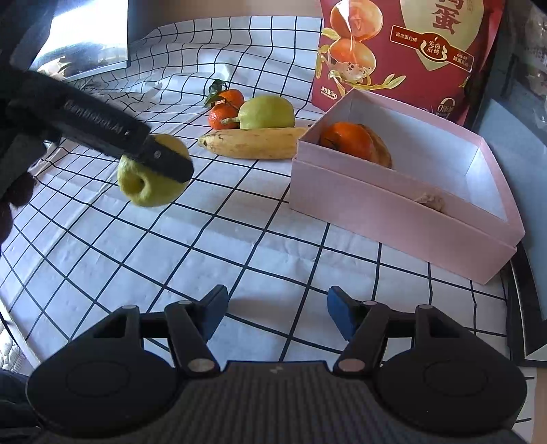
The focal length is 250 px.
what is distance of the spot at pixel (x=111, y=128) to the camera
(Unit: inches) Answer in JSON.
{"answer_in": 3.9}
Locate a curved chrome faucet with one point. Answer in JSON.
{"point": null}
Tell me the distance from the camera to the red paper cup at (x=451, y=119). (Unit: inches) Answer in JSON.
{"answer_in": null}
